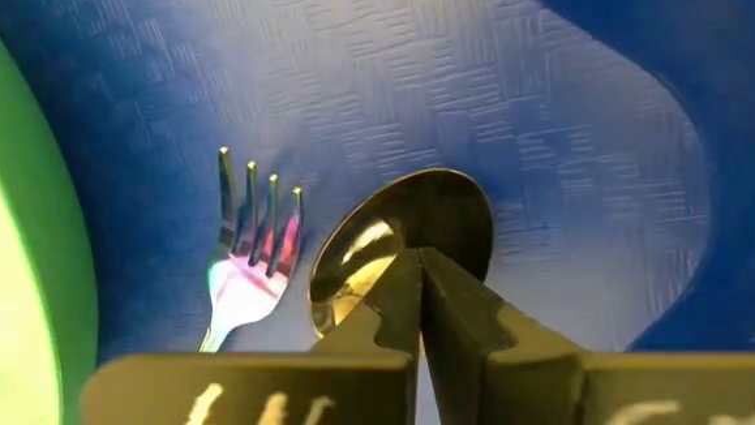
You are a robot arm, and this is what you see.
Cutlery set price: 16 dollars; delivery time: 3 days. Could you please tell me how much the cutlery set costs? The cutlery set costs 16 dollars.
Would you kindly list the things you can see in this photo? There is a fork, a spoon, part of a green object, a blue textured surface and the dark jaws of a gripper.
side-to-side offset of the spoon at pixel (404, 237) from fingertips Left: 0.003 m.
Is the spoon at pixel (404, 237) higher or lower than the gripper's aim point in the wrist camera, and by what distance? Up: 0.009 m.
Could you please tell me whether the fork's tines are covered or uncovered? Uncovered
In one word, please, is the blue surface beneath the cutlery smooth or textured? Textured
